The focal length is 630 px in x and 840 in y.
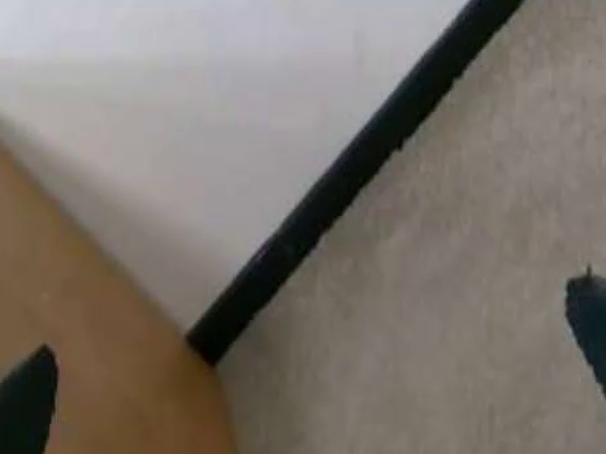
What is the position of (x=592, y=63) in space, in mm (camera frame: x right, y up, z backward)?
(309, 132, -696)

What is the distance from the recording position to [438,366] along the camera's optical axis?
2.143ft

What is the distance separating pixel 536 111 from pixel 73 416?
532 mm

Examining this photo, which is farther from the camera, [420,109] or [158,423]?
[420,109]

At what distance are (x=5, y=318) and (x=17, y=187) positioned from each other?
0.17 m

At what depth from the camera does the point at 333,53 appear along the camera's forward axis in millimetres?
733

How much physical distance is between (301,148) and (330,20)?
0.396ft

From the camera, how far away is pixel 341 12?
2.346 ft

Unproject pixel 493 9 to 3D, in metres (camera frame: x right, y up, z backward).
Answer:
(0.224, 0.192, -0.761)

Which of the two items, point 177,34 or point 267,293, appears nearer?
point 177,34

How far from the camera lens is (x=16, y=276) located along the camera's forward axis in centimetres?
53.9

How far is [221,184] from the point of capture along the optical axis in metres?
0.75

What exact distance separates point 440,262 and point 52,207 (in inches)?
16.79

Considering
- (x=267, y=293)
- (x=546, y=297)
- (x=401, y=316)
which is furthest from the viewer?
(x=267, y=293)

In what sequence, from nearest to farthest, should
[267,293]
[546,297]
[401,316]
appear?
[546,297], [401,316], [267,293]

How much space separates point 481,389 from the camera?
2.018ft

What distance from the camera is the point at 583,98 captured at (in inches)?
26.89

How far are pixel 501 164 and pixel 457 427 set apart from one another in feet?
0.75

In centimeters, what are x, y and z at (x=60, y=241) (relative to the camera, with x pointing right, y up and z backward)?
(-25.5, -1.2, -65.1)

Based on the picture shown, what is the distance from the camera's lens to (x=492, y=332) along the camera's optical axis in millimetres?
633

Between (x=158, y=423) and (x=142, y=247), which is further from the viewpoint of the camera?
(x=142, y=247)

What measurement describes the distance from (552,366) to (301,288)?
12.79 inches

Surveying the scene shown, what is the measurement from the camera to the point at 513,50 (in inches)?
30.22
